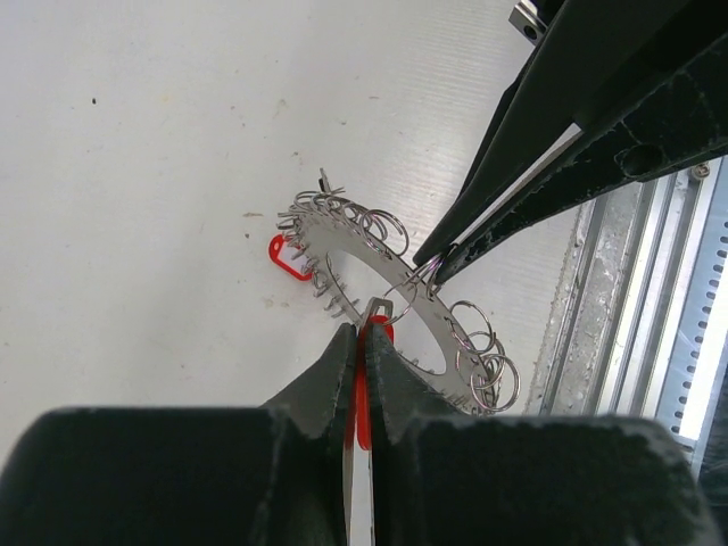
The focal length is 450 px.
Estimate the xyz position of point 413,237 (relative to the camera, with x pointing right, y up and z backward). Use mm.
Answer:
(36, 30, -330)

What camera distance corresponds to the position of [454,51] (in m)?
0.334

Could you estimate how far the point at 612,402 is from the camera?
1.044 feet

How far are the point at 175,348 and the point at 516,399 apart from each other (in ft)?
0.848

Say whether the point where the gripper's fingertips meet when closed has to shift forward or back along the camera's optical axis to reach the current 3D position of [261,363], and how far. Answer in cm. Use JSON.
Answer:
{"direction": "forward", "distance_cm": 18.3}

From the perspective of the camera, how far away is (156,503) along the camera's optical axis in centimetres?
3.0

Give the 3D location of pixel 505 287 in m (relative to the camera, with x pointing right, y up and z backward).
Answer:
(0.103, -0.007, -0.324)

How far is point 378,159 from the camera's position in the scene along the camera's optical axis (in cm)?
33.4

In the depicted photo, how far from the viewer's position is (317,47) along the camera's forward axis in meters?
0.341

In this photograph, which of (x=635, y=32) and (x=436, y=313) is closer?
(x=635, y=32)

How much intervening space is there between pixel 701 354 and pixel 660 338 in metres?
0.030

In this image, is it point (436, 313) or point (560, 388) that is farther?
point (560, 388)

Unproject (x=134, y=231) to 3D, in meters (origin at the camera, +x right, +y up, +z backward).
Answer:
(-0.178, 0.036, -0.344)

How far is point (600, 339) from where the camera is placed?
32.1 centimetres

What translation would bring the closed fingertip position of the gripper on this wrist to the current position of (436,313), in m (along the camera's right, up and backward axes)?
(0.028, 0.004, -0.026)

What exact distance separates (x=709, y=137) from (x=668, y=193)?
10.80 inches

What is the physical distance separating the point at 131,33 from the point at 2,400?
30.7cm

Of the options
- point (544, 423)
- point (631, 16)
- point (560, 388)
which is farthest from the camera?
point (560, 388)

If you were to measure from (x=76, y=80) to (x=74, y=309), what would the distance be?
0.184 metres

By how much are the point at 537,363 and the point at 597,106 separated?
0.248 metres

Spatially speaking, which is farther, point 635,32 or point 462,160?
point 462,160

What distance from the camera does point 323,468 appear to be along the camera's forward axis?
49mm

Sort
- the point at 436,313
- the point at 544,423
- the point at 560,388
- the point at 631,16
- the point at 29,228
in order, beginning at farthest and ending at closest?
1. the point at 29,228
2. the point at 560,388
3. the point at 436,313
4. the point at 631,16
5. the point at 544,423

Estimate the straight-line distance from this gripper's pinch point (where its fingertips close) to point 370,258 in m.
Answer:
0.045

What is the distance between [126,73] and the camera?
0.351 m

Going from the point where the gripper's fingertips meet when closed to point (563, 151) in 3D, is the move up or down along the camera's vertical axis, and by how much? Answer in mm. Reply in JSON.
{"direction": "up", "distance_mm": 51}

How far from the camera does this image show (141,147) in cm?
34.7
